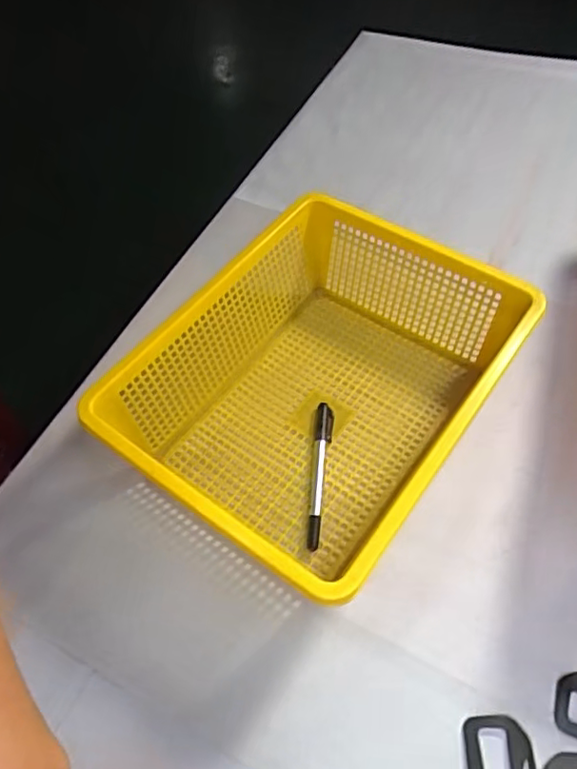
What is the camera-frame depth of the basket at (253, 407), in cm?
49.0
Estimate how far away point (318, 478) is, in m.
0.491
